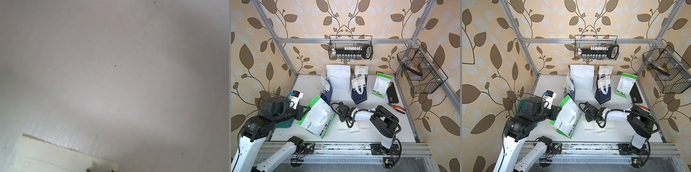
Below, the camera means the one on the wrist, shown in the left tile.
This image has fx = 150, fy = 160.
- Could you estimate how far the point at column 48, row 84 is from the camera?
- 0.10 m.
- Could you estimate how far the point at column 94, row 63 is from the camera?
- 0.10 m.
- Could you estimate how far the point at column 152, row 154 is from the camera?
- 0.10 m.
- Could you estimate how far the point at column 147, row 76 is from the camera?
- 0.10 m.
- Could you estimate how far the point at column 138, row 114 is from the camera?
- 0.10 m.
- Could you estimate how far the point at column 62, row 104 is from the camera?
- 0.10 m.
